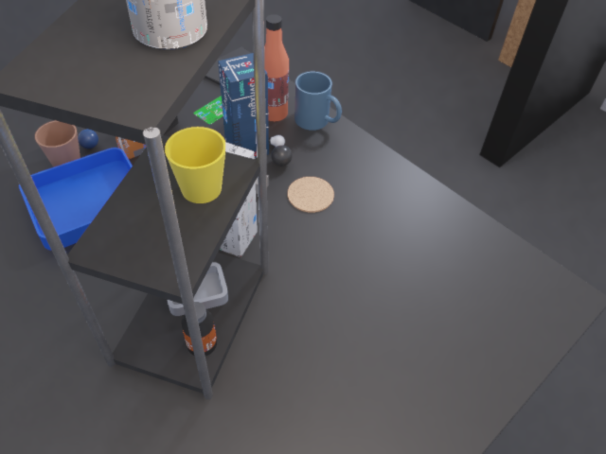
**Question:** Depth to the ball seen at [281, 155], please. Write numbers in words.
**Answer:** one hundred nineteen centimetres

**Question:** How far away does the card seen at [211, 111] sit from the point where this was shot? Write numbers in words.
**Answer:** one hundred thirty-two centimetres

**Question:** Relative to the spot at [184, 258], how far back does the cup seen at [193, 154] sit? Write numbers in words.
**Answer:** sixteen centimetres

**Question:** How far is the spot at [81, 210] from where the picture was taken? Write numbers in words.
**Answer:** one hundred twelve centimetres

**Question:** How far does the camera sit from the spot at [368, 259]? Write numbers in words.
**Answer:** one hundred eight centimetres

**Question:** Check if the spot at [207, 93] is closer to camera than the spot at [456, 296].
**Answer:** no

